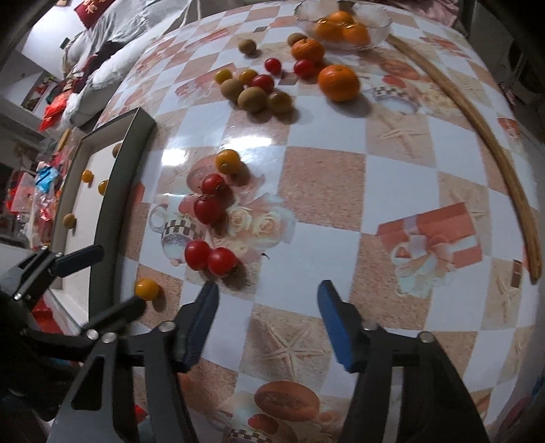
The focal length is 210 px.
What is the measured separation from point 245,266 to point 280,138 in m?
0.11

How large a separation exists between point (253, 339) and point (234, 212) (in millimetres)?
100

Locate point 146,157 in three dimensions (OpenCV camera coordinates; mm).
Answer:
(-148, -93, 214)

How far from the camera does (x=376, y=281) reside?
0.13 m

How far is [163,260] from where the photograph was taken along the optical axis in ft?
0.58

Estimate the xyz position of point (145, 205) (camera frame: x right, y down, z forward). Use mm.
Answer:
(-132, -29, 198)

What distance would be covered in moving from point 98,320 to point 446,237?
0.25 meters

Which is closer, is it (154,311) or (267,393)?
(267,393)

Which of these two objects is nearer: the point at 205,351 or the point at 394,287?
the point at 394,287

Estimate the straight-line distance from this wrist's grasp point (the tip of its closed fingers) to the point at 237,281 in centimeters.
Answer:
3.5

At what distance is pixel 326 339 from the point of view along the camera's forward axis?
0.425ft

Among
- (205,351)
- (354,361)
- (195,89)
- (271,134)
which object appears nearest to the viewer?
(354,361)

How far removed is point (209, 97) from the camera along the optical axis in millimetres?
205

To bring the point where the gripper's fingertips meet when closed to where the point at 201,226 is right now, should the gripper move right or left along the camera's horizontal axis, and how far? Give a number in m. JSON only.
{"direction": "left", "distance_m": 0.057}

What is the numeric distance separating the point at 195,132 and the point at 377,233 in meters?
0.20

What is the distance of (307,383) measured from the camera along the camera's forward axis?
0.412 feet

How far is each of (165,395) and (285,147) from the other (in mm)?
177

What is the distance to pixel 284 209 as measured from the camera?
0.15m

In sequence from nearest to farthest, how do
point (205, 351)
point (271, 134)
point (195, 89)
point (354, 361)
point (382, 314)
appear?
point (354, 361)
point (382, 314)
point (205, 351)
point (271, 134)
point (195, 89)

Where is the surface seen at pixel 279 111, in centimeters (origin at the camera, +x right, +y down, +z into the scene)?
(1.0, -10.8, 16.4)

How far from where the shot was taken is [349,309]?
0.289ft

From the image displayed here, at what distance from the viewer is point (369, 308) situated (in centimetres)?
12.6

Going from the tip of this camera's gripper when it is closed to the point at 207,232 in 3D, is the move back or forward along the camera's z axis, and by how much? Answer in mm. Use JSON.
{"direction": "forward", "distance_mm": 40}

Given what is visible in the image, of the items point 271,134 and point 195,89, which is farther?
point 195,89

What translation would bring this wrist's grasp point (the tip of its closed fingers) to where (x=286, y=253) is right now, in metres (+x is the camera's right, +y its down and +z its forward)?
(0.013, -0.022, 0.020)

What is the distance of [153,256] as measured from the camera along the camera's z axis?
0.18 metres

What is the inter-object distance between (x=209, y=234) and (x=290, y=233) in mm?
67
